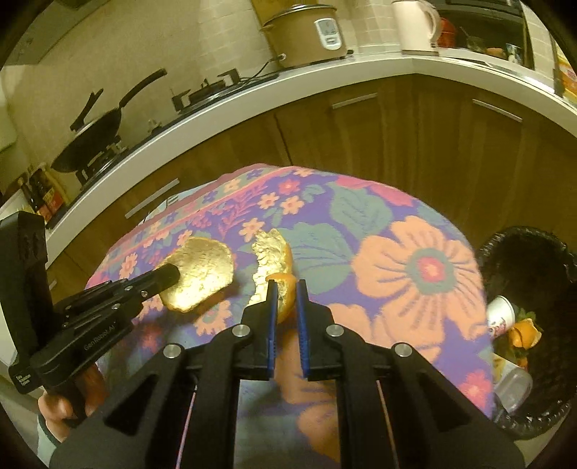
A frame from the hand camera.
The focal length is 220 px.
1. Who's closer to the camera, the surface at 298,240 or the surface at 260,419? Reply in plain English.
For the surface at 298,240 versus the surface at 260,419, closer to the camera is the surface at 260,419.
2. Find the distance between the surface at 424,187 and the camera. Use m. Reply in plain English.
The camera depth at the surface at 424,187 is 0.697 metres.
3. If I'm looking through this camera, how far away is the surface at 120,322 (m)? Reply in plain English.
The distance between the lens and the surface at 120,322 is 0.101 metres.
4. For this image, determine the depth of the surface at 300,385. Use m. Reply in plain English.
Seen from the camera, the surface at 300,385 lies at a depth of 0.116 metres.
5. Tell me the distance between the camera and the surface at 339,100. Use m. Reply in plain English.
Measured from the camera, the surface at 339,100 is 0.433 metres away.
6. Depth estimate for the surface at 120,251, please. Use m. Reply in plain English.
The range from the camera to the surface at 120,251 is 0.323 metres.
